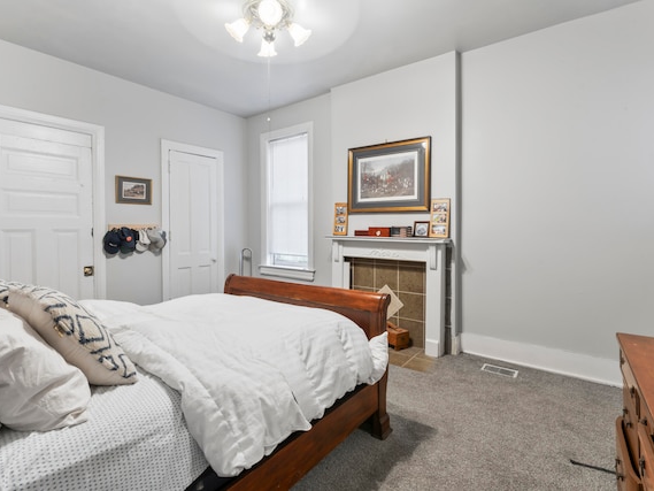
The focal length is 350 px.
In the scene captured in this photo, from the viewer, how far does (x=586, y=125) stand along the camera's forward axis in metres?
2.66

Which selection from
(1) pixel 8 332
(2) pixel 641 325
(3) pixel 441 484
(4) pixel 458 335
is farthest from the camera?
(4) pixel 458 335

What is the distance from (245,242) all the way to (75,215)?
2.09 m

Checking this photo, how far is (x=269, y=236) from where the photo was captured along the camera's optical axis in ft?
15.3

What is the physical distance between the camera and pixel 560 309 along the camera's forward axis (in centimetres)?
280

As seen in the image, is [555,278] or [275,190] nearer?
[555,278]

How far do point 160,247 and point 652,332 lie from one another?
4.36 metres

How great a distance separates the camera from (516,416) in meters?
2.16

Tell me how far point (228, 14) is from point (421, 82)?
1.80 meters

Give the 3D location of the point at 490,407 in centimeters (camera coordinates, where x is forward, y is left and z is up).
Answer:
(227, -104, -104)

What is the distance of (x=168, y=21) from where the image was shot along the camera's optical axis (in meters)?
2.58

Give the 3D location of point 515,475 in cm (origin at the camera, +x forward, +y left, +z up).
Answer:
(166, -88, -107)

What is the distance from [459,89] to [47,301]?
3349 mm

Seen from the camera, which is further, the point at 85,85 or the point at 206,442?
the point at 85,85

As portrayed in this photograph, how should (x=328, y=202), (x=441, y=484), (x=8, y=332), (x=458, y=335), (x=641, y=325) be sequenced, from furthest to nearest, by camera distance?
(x=328, y=202) → (x=458, y=335) → (x=641, y=325) → (x=441, y=484) → (x=8, y=332)

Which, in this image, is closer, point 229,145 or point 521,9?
point 521,9

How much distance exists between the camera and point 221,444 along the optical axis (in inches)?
40.6

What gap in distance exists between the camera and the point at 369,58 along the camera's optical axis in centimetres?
320

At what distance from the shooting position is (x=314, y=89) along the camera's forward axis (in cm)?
387

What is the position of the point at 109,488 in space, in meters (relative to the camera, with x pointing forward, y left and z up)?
(0.87, 0.55, -0.61)

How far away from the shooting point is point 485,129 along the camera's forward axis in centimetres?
308

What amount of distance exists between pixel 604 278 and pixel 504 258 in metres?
0.67

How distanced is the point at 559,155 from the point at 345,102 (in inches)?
81.6
